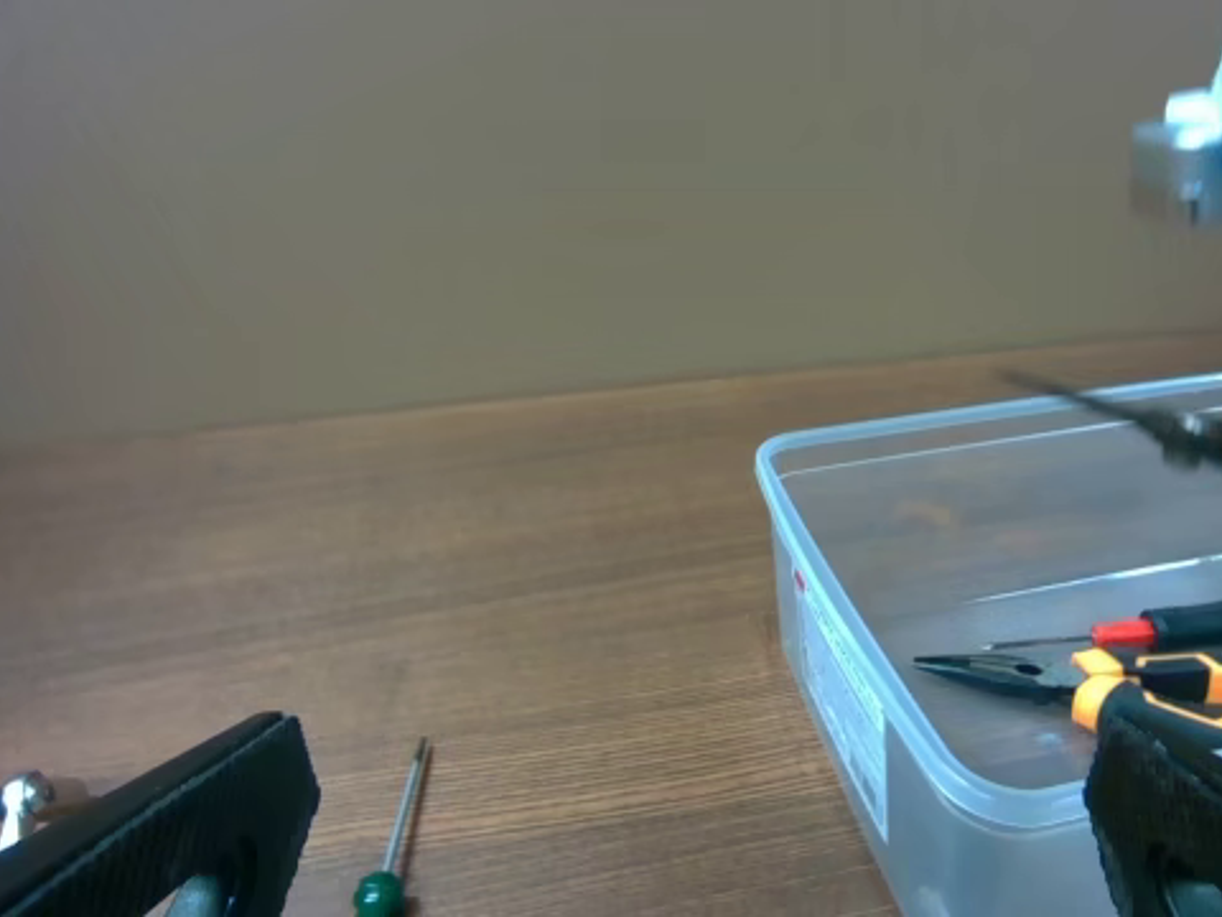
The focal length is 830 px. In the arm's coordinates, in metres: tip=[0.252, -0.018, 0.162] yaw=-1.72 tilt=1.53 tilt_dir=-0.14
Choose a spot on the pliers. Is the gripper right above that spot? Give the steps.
Pliers: at (1103, 678)
Going straight down, the gripper lands: below the image
Error right in the image: about 0.145 m
Error up in the image: about 0.169 m
Image right, in the arm's axes = (cos(yaw), sin(yaw)) = (cos(-1.72), sin(-1.72)) = (-0.149, -0.989)
Image up, in the arm's axes = (-sin(yaw), cos(yaw)) = (0.989, -0.149)
Move = error right * image right + error up * image up = 0.145 * (-0.149, -0.989) + 0.169 * (0.989, -0.149) = (0.146, -0.169) m
Target = tip + move = (0.252, -0.018) + (0.146, -0.169) = (0.398, -0.187) m
Distance to move = sqrt(0.146^2 + (-0.169)^2) = 0.223 m
Lined up (within 0.02 m)? 0.223 >= 0.02, so no
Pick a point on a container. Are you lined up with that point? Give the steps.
Container: at (986, 523)
Going straight down, the gripper lands: below the image
Error right in the image: about 0.120 m
Error up in the image: about 0.245 m
Image right, in the arm's axes = (cos(yaw), sin(yaw)) = (cos(-1.72), sin(-1.72)) = (-0.149, -0.989)
Image up, in the arm's axes = (-sin(yaw), cos(yaw)) = (0.989, -0.149)
Move = error right * image right + error up * image up = 0.120 * (-0.149, -0.989) + 0.245 * (0.989, -0.149) = (0.224, -0.155) m
Target = tip + move = (0.252, -0.018) + (0.224, -0.155) = (0.476, -0.173) m
Distance to move = sqrt(0.224^2 + (-0.155)^2) = 0.272 m
Lined up (within 0.02 m)? 0.272 >= 0.02, so no
